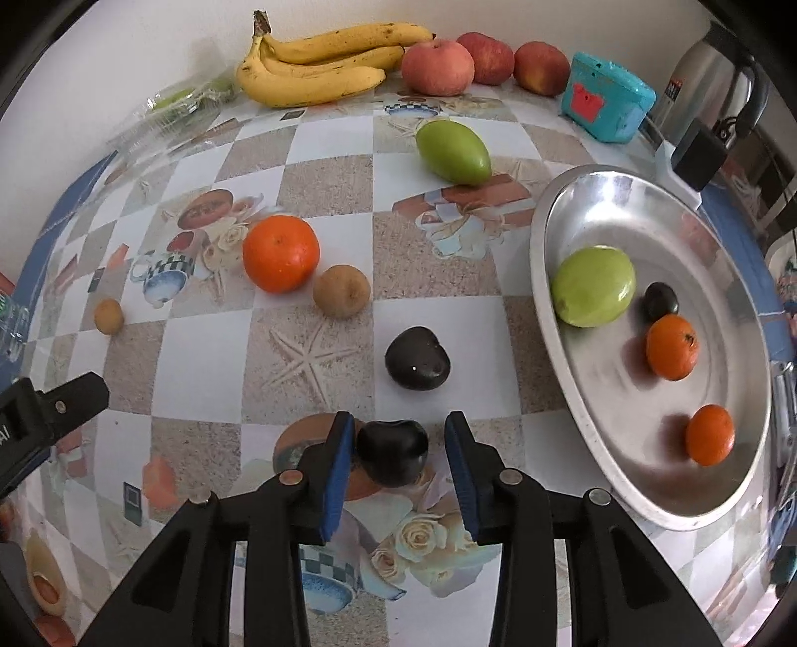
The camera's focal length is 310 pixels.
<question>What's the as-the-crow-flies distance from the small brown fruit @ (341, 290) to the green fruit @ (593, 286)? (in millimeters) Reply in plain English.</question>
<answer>117 mm</answer>
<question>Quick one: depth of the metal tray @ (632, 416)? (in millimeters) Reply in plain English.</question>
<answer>Approximately 127 mm.</answer>
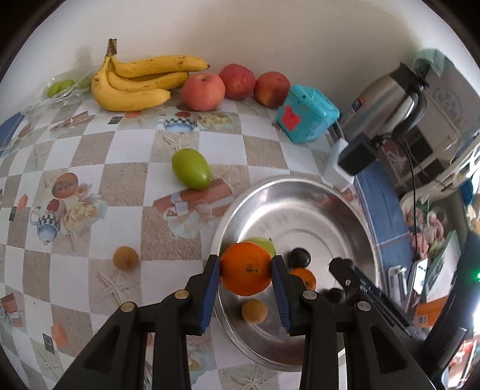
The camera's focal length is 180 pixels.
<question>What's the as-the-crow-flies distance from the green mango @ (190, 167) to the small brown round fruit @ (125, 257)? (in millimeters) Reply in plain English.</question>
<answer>117 mm</answer>
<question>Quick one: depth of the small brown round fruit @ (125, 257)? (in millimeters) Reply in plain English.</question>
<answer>Approximately 146 mm.</answer>
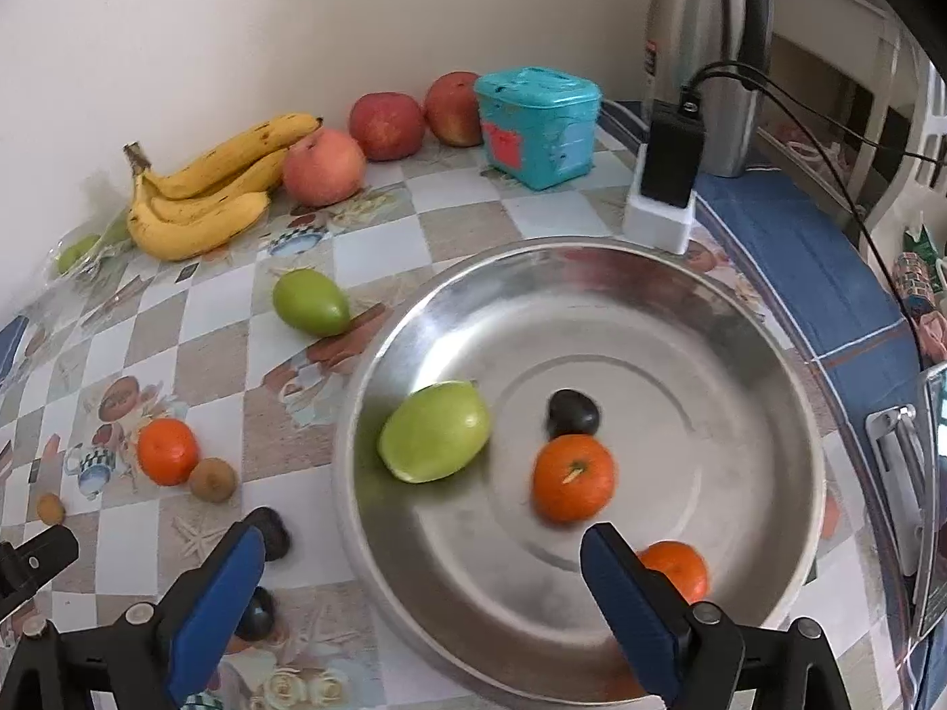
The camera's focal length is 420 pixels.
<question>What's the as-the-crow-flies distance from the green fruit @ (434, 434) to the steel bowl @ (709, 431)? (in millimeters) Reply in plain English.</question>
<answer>146 mm</answer>
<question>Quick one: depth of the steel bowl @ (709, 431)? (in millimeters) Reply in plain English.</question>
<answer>Approximately 180 mm.</answer>
